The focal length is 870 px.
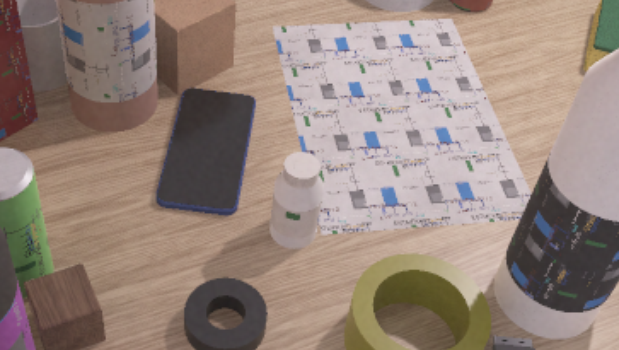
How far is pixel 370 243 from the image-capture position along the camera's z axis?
786mm

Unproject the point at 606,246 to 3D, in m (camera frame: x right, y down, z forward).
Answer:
(0.214, 0.052, 0.645)

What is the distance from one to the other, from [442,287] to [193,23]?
1.135 ft

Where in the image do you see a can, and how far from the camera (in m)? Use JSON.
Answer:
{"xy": [12, 207], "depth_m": 0.621}

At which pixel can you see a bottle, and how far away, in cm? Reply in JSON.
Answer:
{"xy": [613, 169], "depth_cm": 59.3}

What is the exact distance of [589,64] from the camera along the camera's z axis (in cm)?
96.6

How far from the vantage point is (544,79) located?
961mm

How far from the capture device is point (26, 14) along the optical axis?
0.876m

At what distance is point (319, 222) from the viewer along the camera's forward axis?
2.608 ft

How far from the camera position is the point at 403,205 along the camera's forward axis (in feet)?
2.687

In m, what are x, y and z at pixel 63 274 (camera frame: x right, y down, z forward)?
(-0.193, 0.078, 0.672)

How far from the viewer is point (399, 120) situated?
0.896m

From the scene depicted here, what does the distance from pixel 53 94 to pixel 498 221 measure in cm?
45.6

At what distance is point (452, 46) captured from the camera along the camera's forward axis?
984mm
